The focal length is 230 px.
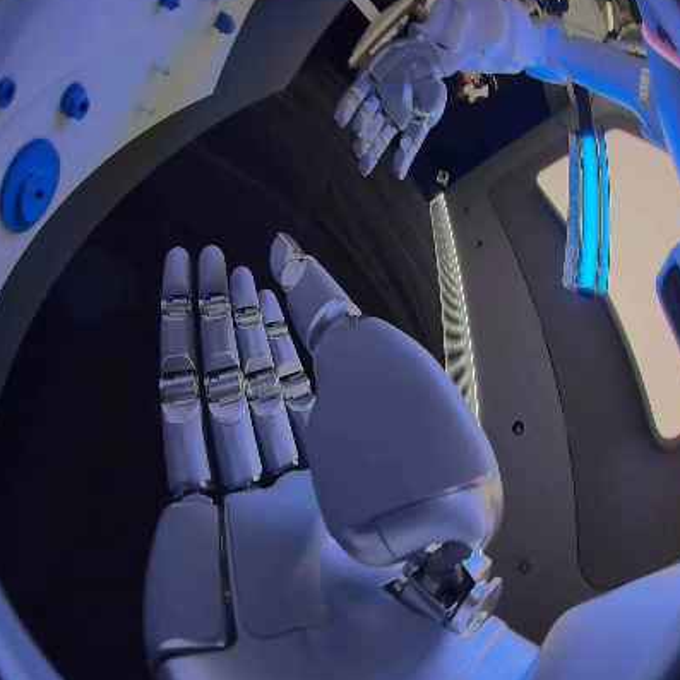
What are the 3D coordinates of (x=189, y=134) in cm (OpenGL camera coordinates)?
(-26.7, 28.7, -29.0)

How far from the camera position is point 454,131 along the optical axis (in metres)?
2.08

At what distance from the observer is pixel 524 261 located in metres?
1.40

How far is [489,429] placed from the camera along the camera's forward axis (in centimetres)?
118.3

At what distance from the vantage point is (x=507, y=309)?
140.3 centimetres

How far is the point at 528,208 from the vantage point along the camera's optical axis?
1512 mm

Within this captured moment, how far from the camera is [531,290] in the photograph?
129.2 cm

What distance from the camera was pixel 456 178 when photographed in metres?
2.43

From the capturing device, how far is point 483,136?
2017mm

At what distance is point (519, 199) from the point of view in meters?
1.61

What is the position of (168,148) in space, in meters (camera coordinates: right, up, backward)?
(-0.279, 0.245, -0.260)
